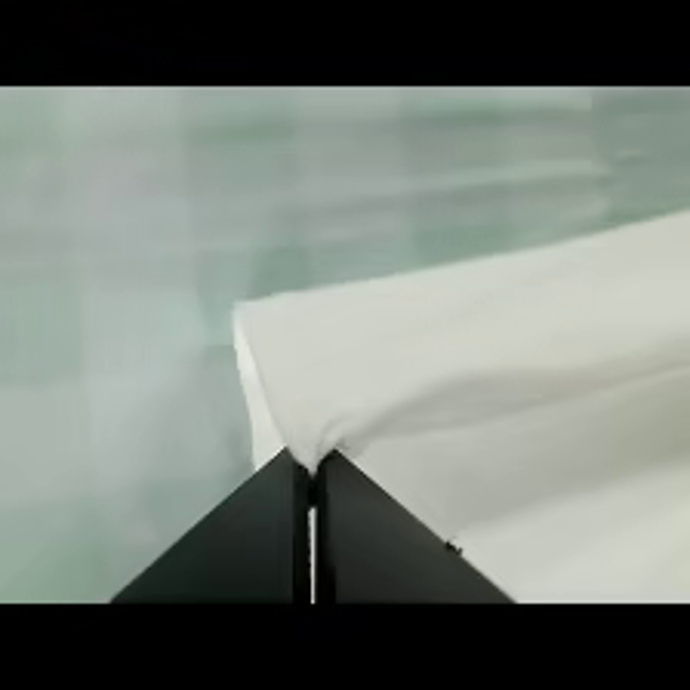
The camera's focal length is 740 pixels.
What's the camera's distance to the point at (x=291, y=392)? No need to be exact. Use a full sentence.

The point at (x=291, y=392) appears at a camera distance of 257 mm.

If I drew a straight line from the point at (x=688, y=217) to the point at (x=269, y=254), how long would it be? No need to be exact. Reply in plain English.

Straight-line distance, the point at (x=688, y=217) to the point at (x=269, y=254): 165 mm.

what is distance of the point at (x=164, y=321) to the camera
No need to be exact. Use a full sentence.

The point at (x=164, y=321) lies at roughly 248 mm from the camera.

